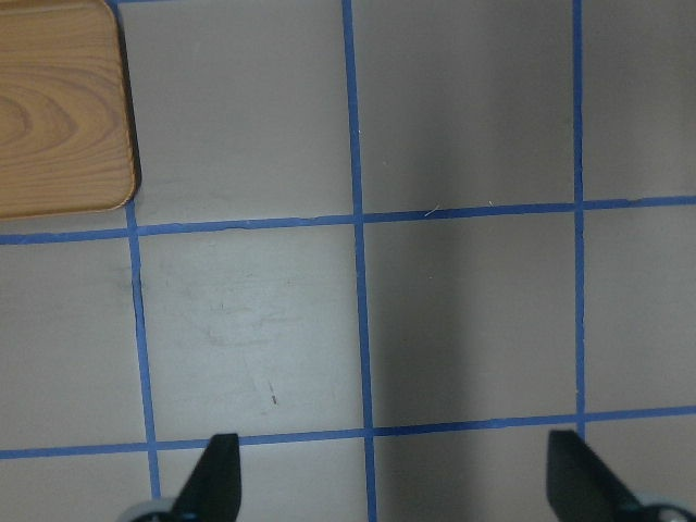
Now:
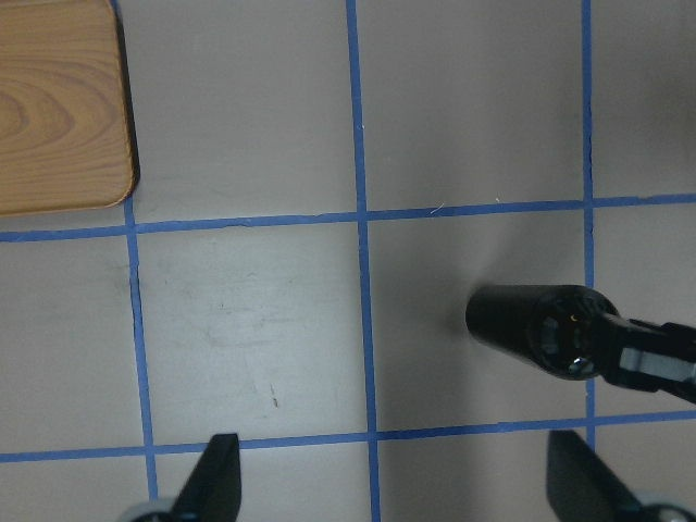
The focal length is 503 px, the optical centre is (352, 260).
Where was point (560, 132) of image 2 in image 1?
[552, 136]
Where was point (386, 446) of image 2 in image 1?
[382, 442]
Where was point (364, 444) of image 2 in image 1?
[361, 440]
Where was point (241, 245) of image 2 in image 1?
[241, 247]
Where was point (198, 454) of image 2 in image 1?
[199, 452]
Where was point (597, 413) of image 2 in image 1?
[587, 410]
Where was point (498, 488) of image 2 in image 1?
[491, 483]
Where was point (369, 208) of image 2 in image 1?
[365, 210]
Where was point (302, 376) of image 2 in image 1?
[301, 375]
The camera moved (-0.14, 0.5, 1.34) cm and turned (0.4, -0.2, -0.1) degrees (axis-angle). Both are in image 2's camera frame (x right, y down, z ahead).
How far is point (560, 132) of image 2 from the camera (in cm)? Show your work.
Same point in image 1: (552, 136)
Lens distortion: small
Without the rotation = (552, 136) rotated by (-0.4, 0.2, 0.1) degrees = (554, 140)
Shift in y = 140 - 132 = 8 px, too small to triangulate
Depth ≈ 52.8 cm
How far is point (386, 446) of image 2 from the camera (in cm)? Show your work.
Same point in image 1: (382, 442)
Lens distortion: small
Without the rotation = (382, 442) rotated by (-0.4, 0.2, 0.1) degrees = (384, 446)
Shift in x = 384 - 386 = -2 px, too small to triangulate
Depth ≈ 54.9 cm
